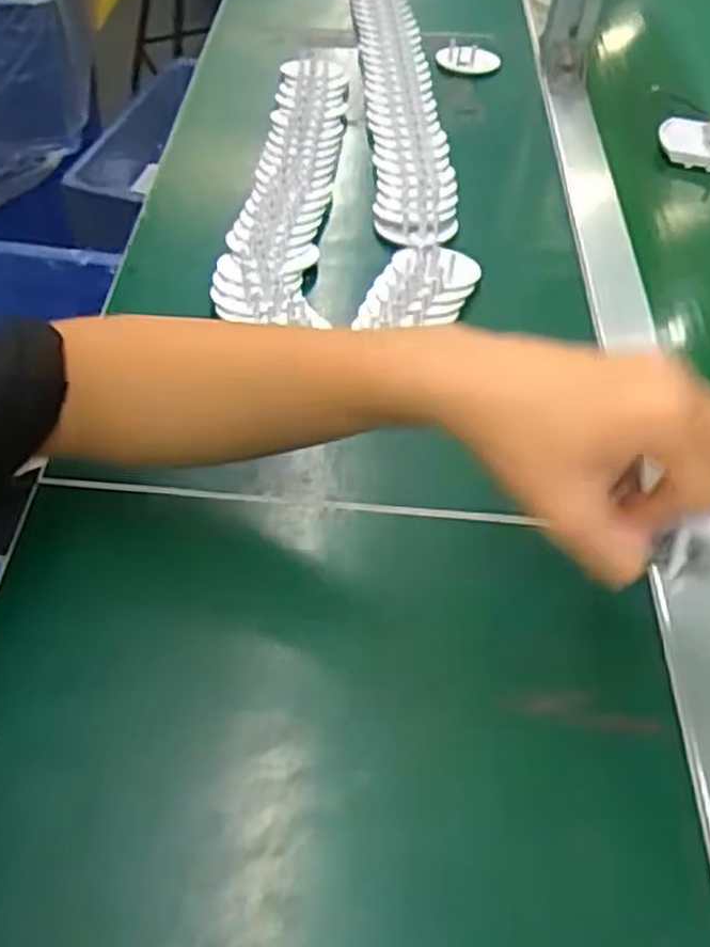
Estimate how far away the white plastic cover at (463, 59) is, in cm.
86.8
